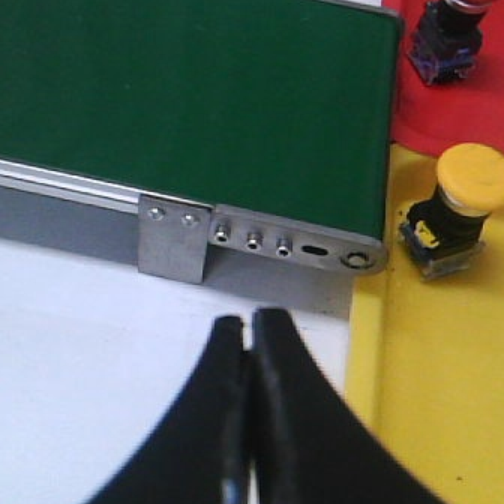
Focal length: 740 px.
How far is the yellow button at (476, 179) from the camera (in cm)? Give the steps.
True size: about 3.7 cm
Edges: (459, 144), (493, 212)
Size in the image = sqrt((493 - 459)^2 + (212 - 144)^2) = 76 px
Depth = focal length * true size / size in the image = 740 * 3.7 / 76 = 36.0 cm
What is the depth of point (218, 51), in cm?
38.4
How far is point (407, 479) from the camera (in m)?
0.071
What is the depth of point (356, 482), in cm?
7.0
